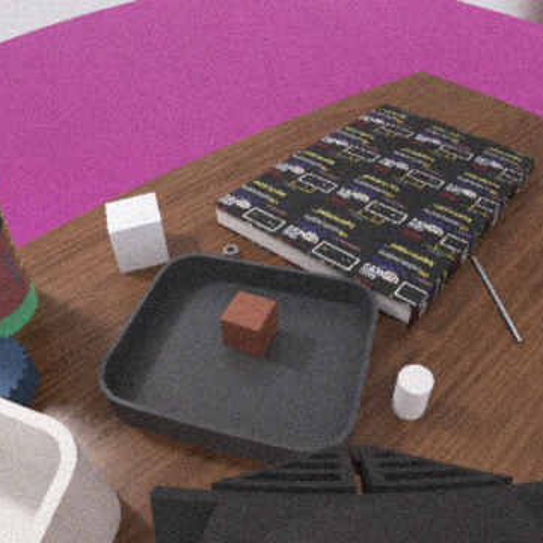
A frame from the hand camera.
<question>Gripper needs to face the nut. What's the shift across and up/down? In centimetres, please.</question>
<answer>Left: 7.5 centimetres / up: 7.5 centimetres.</answer>
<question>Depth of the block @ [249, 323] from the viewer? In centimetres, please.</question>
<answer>About 26.4 centimetres.</answer>
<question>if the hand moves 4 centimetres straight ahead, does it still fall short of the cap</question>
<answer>Yes.</answer>
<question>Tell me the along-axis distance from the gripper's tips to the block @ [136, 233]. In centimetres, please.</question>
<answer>About 15.1 centimetres.</answer>
